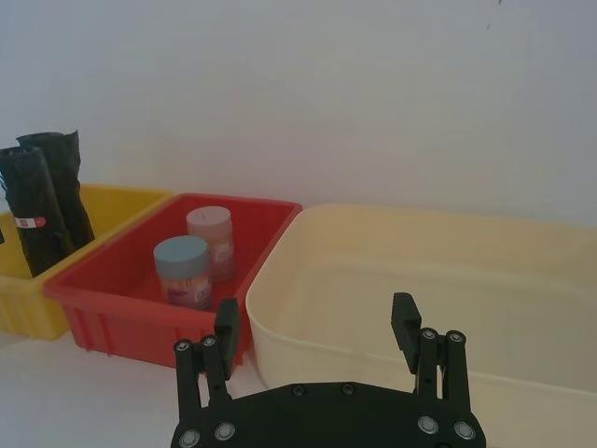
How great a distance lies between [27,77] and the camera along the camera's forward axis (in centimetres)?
54.3

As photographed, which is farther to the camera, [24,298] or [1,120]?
[1,120]

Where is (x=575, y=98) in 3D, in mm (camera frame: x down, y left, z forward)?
(-139, -304, 402)

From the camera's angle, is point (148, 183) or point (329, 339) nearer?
point (329, 339)

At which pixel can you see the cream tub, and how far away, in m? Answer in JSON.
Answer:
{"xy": [447, 281], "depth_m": 0.423}

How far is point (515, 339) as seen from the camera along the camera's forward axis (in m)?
0.345

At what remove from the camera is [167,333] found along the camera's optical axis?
0.291 meters

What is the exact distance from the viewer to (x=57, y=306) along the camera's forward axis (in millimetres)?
330

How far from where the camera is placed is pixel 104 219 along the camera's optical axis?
1.730 ft

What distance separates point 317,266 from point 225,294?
0.116 meters

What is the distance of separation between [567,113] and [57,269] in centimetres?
55.2

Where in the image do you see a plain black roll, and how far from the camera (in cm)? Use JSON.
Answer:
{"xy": [68, 182], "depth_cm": 42.1}

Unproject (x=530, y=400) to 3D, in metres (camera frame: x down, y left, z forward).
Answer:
(0.102, -0.132, 0.208)

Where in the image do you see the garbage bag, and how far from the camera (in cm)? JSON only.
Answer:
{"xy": [32, 210], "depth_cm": 36.3}

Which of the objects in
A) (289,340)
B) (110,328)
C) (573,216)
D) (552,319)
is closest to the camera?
(289,340)

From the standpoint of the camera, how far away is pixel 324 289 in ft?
1.358

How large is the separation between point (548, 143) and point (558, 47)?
0.340 feet

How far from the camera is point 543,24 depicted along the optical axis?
0.383 m

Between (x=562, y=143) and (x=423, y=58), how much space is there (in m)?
0.191

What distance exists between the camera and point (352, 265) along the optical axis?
452 mm
